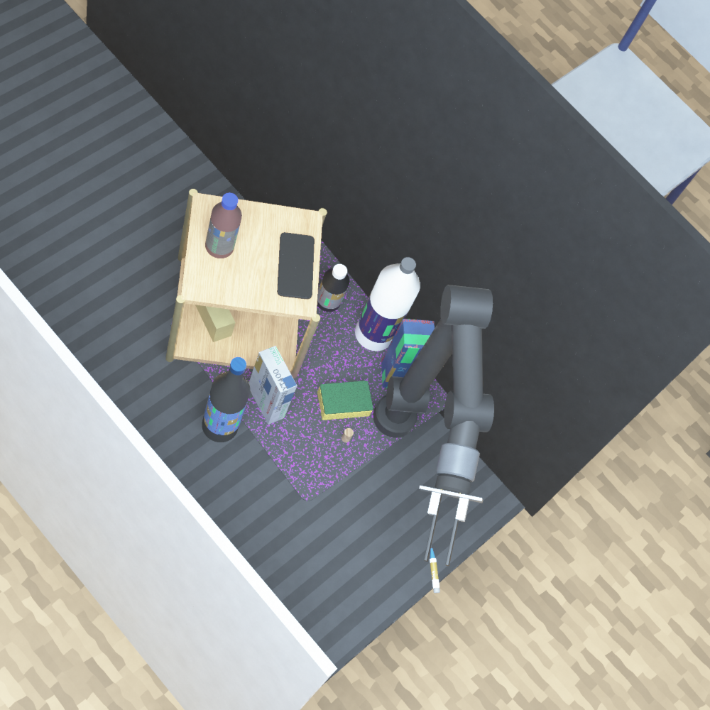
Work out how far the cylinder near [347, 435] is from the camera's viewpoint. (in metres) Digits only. 2.69
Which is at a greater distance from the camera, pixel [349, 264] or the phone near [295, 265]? pixel [349, 264]
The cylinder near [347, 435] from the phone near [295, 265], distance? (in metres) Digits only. 0.38
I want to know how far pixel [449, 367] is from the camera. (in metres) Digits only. 3.39
